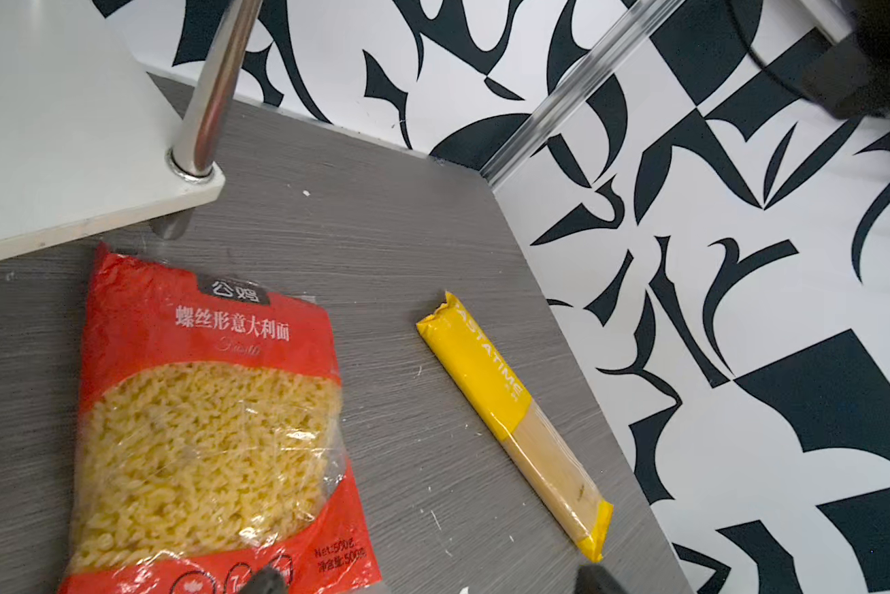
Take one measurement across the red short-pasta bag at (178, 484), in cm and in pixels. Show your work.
True size ≈ 16.6 cm
Edges: (76, 469), (363, 513)
Apparent size = √((363 − 76)² + (513 − 469)²) = 290 px
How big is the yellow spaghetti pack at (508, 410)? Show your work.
True size ≈ 30.1 cm
Edges: (435, 310), (604, 540)
Apparent size = √((604 − 435)² + (540 − 310)²) = 285 px
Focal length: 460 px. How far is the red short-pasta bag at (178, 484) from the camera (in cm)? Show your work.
Depth = focal length × true size / apparent size = 460 × 16.6 / 290 = 26.3 cm
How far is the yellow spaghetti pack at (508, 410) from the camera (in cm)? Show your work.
Depth = focal length × true size / apparent size = 460 × 30.1 / 285 = 48.6 cm
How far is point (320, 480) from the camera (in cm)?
30.9
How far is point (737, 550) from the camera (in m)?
0.64
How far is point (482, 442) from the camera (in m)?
0.48
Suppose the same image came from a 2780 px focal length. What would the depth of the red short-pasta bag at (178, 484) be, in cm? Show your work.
Depth = focal length × true size / apparent size = 2780 × 16.6 / 290 = 159.1 cm
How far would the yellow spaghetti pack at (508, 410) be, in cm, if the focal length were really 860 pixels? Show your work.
Depth = focal length × true size / apparent size = 860 × 30.1 / 285 = 90.8 cm
